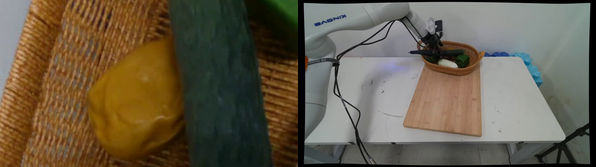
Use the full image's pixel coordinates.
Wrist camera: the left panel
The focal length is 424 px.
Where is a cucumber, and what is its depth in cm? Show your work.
Location: (219, 115)
Edges: (186, 119), (263, 109)
Size in pixels = sqrt((263 - 186)^2 + (119 - 109)^2) = 78 px
Actual size ≈ 3.5 cm
Depth = focal length * actual size / size in pixels = 424 * 3.5 / 78 = 19.0 cm
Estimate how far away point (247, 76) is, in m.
0.19
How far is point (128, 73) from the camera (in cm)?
22.4
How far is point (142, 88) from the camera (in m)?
0.22
